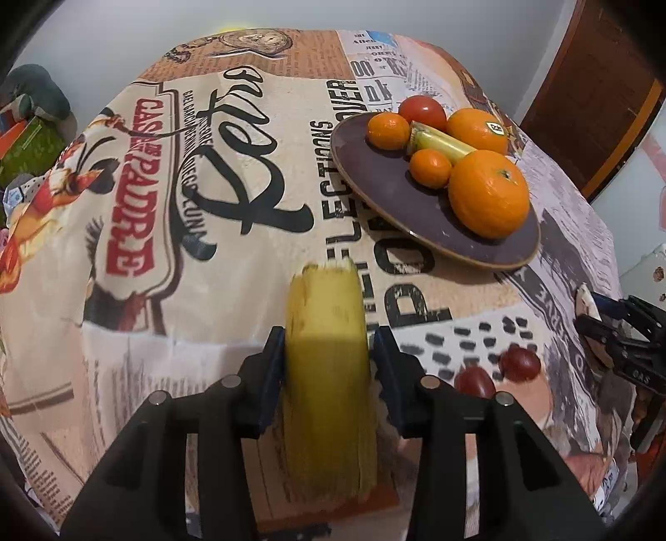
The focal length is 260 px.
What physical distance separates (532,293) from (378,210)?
0.138m

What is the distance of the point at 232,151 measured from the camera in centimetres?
18.4

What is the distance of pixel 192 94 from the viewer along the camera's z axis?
0.223 meters

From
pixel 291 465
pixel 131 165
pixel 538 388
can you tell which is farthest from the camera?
pixel 131 165

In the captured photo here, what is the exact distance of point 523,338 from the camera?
0.134 metres

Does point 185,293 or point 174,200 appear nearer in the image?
point 185,293

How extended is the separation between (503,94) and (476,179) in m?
2.079

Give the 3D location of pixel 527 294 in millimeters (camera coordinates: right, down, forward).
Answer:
(145, 20, 151)

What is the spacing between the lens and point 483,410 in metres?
0.060

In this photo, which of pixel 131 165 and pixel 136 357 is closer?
pixel 136 357

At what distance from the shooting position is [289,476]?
8.9cm

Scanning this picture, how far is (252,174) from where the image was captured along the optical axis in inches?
6.81

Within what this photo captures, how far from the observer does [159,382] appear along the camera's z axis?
3.83 inches

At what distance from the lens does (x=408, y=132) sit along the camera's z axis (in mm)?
183

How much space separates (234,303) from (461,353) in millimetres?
130

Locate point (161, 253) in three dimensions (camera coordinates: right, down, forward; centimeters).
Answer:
(-10.9, -1.0, 13.5)

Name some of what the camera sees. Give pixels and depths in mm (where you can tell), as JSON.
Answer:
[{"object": "printed newspaper-pattern cloth", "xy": [208, 208], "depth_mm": 153}, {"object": "wooden door", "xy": [591, 100]}, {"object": "tomato", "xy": [423, 110], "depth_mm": 191}, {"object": "dark purple plate", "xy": [416, 208], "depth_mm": 169}]

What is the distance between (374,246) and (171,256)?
128 mm
